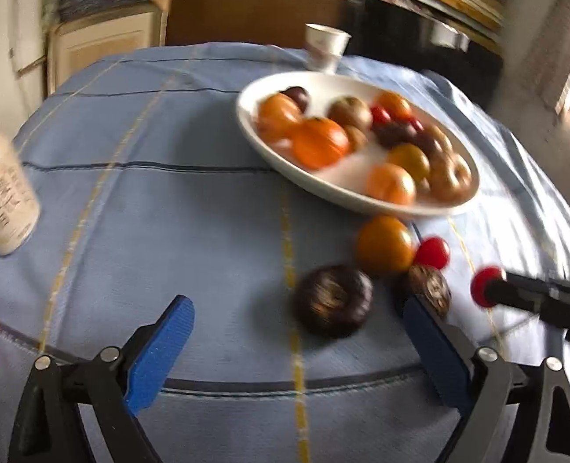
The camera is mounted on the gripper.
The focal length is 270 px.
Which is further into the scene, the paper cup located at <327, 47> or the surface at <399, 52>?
The surface at <399, 52>.
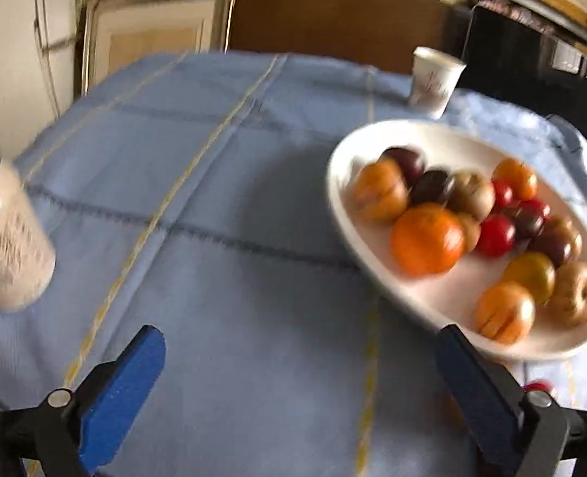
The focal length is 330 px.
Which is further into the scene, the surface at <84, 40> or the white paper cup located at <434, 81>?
The surface at <84, 40>.
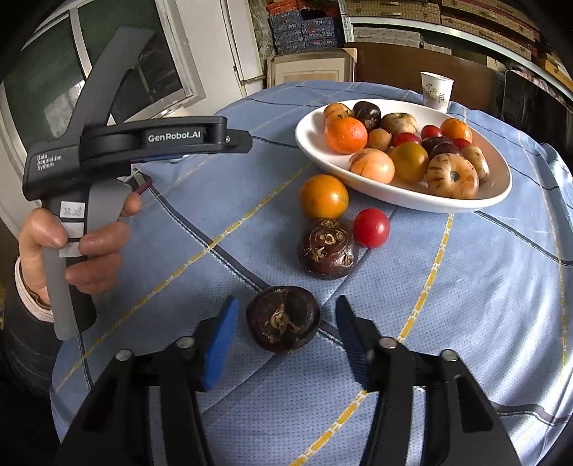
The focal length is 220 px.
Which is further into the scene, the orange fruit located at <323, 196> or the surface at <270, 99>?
The surface at <270, 99>.
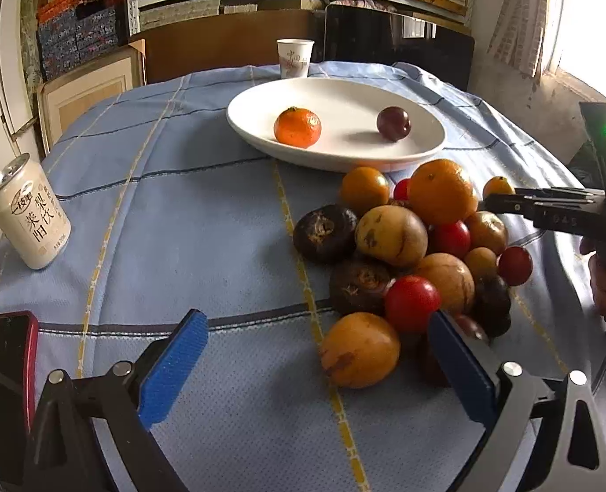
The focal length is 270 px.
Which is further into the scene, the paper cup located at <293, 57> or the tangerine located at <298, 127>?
The paper cup.
